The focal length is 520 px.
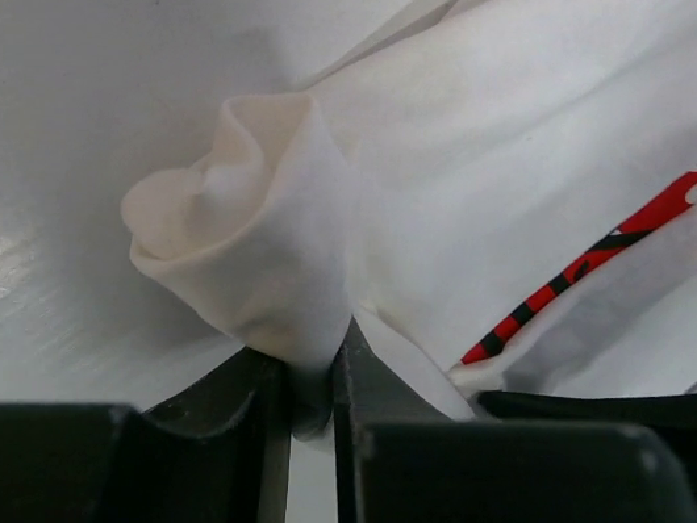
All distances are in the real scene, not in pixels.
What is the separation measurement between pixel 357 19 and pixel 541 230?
104 mm

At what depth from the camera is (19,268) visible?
111 millimetres

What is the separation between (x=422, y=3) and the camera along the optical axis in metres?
0.125

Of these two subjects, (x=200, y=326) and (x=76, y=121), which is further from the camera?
(x=200, y=326)

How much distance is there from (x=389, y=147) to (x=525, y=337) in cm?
11.5

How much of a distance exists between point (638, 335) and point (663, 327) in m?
0.021

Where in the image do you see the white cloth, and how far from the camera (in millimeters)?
(261, 242), 105 millimeters

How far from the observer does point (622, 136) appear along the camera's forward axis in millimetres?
180

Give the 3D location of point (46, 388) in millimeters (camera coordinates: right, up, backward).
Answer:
(-77, -32, -128)

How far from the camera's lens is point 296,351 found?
115 mm

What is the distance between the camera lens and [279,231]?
4.19 inches

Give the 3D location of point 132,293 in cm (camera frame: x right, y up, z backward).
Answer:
(-5.4, -0.8, -12.7)

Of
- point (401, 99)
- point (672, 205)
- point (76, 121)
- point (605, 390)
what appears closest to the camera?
point (76, 121)

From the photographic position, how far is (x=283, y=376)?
4.11 inches

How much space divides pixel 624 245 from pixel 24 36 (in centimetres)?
21.7

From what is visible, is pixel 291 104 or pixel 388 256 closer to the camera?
pixel 291 104

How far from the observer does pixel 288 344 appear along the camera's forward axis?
111 millimetres

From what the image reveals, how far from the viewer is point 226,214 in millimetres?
122
